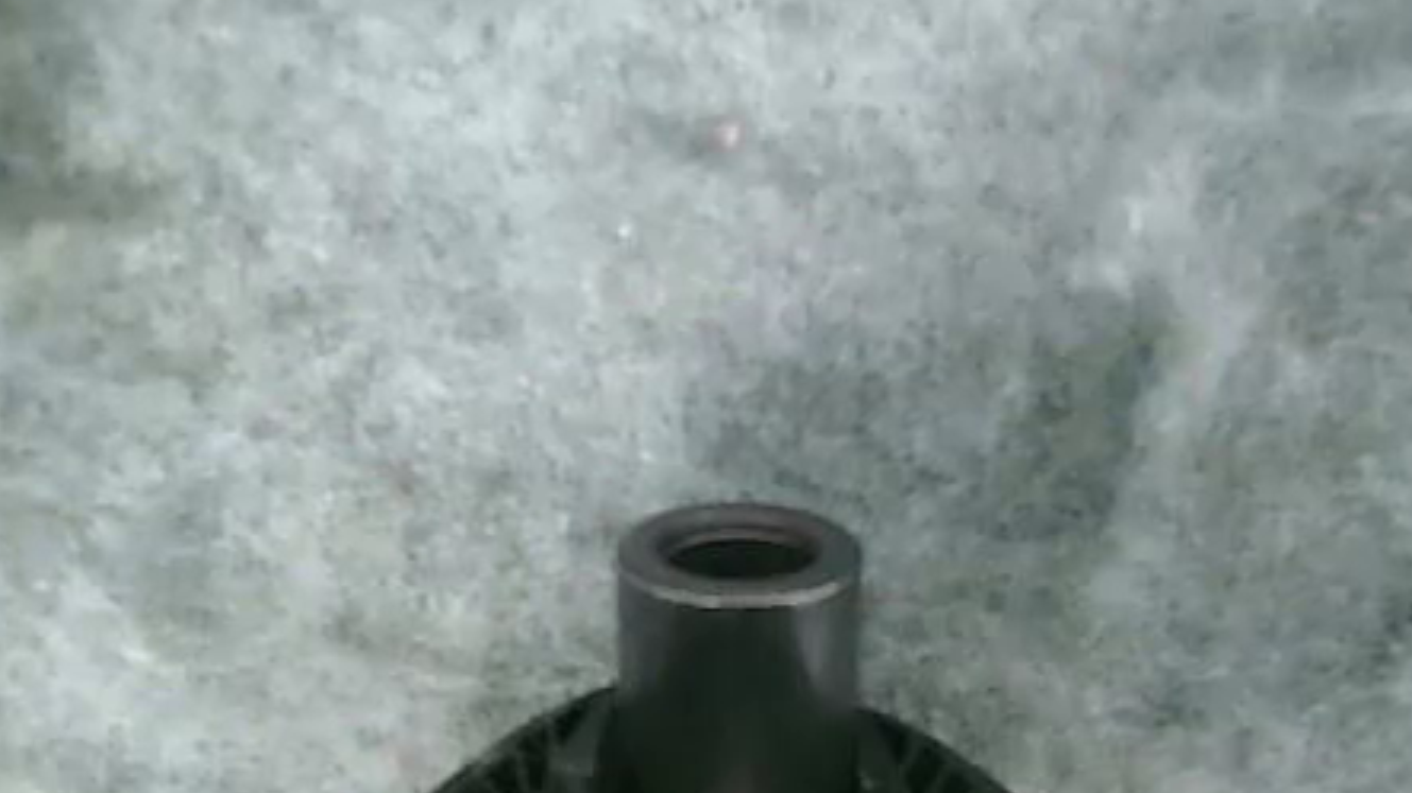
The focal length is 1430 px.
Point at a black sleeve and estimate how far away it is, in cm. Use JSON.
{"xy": [737, 641], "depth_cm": 10.6}
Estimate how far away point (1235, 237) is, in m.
0.127
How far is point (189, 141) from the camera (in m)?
0.123
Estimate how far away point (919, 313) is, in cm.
12.8
